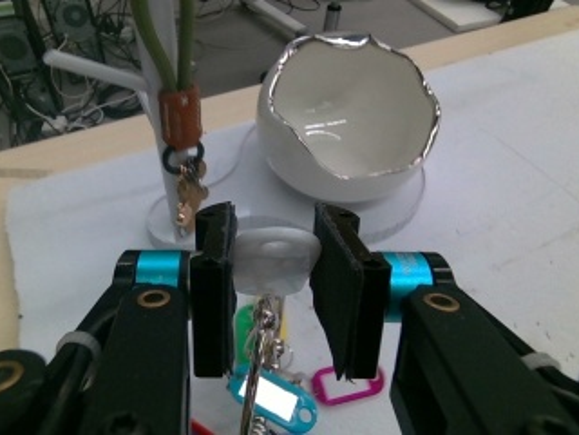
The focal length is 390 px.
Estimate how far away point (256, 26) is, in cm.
189.0
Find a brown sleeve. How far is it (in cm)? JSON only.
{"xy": [180, 113], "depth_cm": 21.1}
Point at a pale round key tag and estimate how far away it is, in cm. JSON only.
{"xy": [274, 263], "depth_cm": 9.9}
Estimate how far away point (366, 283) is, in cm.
7.4
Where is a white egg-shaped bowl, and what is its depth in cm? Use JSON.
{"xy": [344, 109], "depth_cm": 34.6}
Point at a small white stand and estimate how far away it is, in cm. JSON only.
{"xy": [172, 225], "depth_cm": 30.3}
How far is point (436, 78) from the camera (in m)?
0.47
